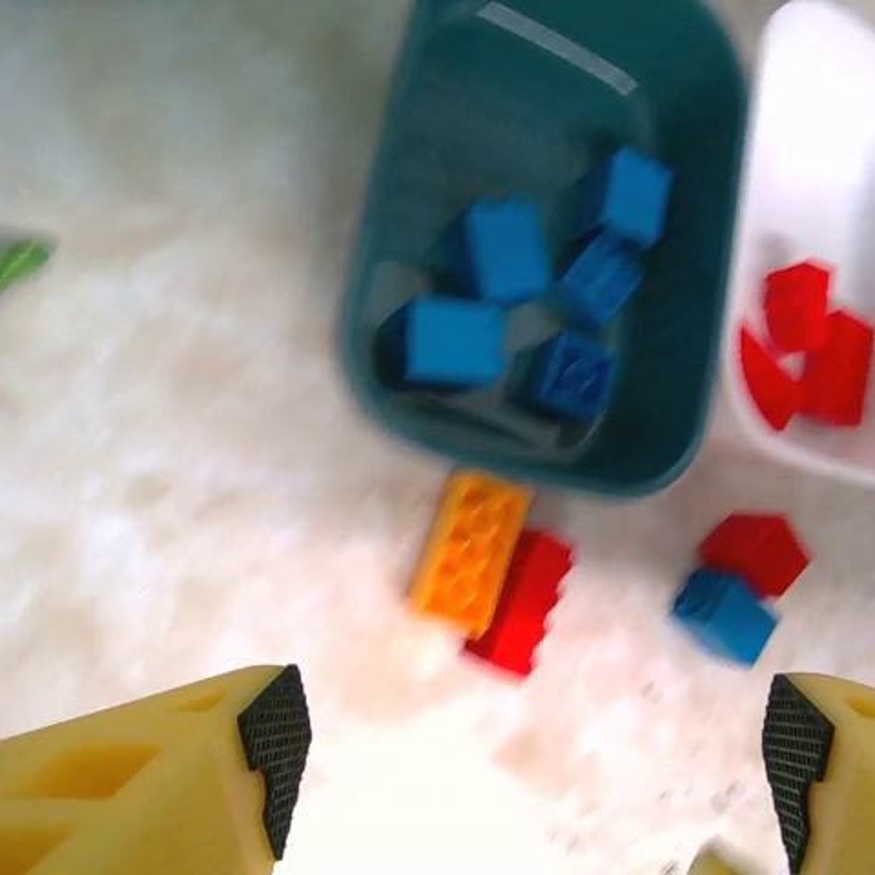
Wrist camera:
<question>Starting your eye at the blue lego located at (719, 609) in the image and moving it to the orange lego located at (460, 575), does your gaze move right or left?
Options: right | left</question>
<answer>left</answer>
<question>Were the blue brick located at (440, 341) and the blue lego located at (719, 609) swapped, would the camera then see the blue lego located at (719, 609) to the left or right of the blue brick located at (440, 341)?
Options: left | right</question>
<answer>left</answer>
